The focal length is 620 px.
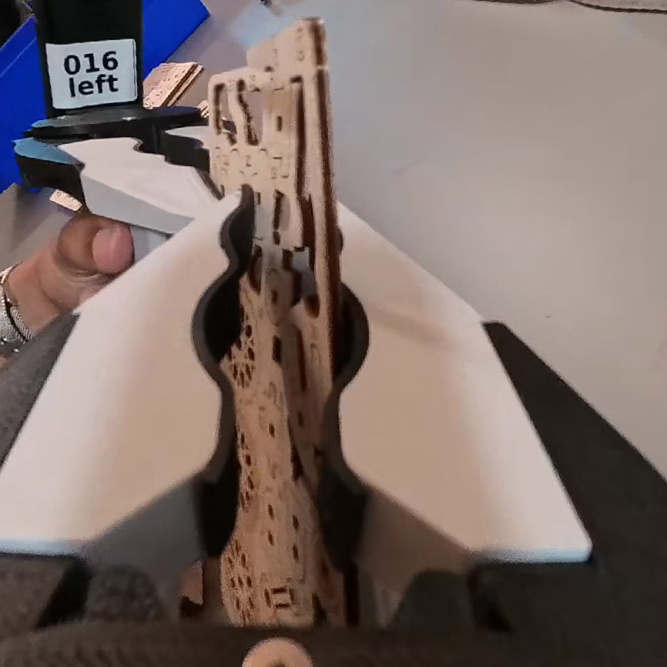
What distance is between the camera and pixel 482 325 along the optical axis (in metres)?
0.096

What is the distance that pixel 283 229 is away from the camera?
11.3 centimetres

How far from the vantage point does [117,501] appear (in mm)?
69

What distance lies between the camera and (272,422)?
0.130 metres

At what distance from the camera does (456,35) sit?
0.996 ft

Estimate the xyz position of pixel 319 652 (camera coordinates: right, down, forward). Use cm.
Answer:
(-0.2, 2.6, 5.6)

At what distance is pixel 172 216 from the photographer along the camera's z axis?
0.535 feet

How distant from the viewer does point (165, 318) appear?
9.2 cm

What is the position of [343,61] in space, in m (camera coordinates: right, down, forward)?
(0.005, -0.169, 0.363)

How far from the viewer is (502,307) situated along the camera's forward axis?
208 millimetres

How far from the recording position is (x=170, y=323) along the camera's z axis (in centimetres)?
9.1
